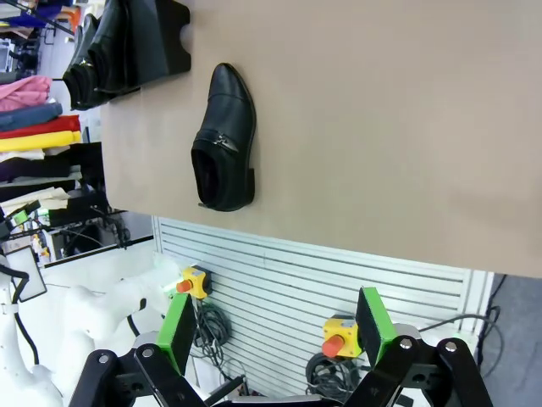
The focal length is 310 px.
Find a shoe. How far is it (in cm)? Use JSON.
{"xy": [223, 143], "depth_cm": 49.7}
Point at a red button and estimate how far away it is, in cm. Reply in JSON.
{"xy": [332, 347], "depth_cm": 58.1}
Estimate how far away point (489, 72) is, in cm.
29.7
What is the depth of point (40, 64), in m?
4.472
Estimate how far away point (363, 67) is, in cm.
40.3
